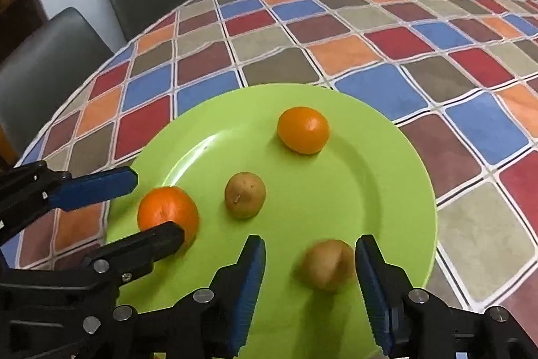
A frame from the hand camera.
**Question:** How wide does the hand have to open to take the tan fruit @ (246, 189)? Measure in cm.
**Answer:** About 2.6 cm

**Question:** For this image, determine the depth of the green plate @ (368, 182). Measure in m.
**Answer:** About 0.180 m

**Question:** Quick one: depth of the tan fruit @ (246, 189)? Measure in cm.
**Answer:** About 16.4 cm

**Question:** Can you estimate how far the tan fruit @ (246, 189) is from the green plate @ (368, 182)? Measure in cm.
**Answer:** About 7.7 cm

